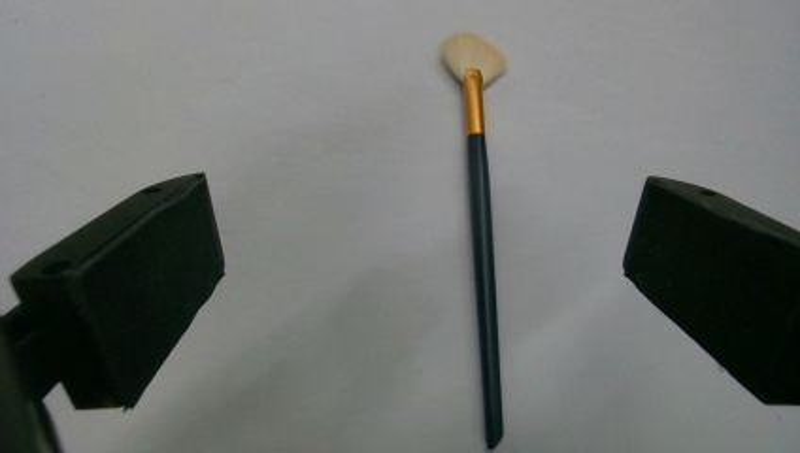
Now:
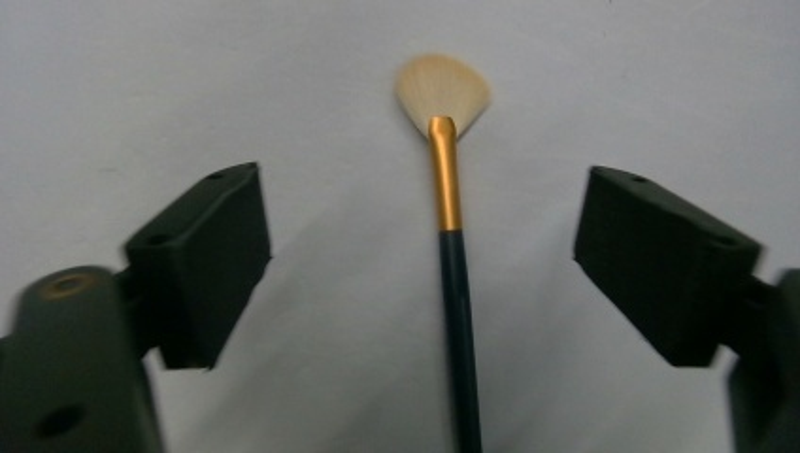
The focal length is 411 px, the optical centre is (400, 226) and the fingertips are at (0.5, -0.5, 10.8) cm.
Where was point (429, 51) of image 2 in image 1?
[466, 31]
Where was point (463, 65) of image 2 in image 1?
[489, 45]
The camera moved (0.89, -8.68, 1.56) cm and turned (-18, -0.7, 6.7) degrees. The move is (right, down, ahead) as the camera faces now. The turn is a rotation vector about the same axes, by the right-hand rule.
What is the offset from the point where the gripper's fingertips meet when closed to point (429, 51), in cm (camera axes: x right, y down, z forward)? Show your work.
Same point in image 1: (466, 31)
Lens distortion: small
Corrected for the turn = (466, 31) rotated by (18, 0.7, -6.7) degrees = (450, -172)
Parallax in y = -172 - 51 = -223 px
Pixels from centre = -172 - 226 = -398 px
Depth = (focal length * move down - pixels from centre * move ahead) / parallax = (411 * (-8.68) - (-398) * 1.56) / (-223) = (-3567.48 - (-620.88)) / (-223) = -2946.6 / (-223) = 13.2 cm
Right of the camera = (x - centre x) * depth / focal length = (429 - 400) * 13.2 / 411 = 0.9 cm
Down from the camera = (y - centre y) * depth / focal length = (51 - 226) * 13.2 / 411 = -5.6 cm
Offset = (right, down, depth) - fingertips = (0.9, -5.6, 13.2) - (0.5, -0.5, 10.8) = (0.4, -5.1, 2.4) cm
Between the fingers? no
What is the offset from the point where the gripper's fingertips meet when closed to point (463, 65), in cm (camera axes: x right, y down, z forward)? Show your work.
Same point in image 1: (489, 45)
Lens distortion: small
Corrected for the turn = (489, 45) rotated by (18, 0.7, -6.7) degrees = (480, -155)
Parallax in y = -155 - 65 = -220 px
Pixels from centre = -155 - 226 = -381 px
Depth = (focal length * move down - pixels from centre * move ahead) / parallax = (411 * (-8.68) - (-381) * 1.56) / (-220) = (-3567.48 - (-594.36)) / (-220) = -2973.12 / (-220) = 13.5 cm
Right of the camera = (x - centre x) * depth / focal length = (463 - 400) * 13.5 / 411 = 2.1 cm
Down from the camera = (y - centre y) * depth / focal length = (65 - 226) * 13.5 / 411 = -5.3 cm
Offset = (right, down, depth) - fingertips = (2.1, -5.3, 13.5) - (0.5, -0.5, 10.8) = (1.6, -4.8, 2.7) cm
Between the fingers? no
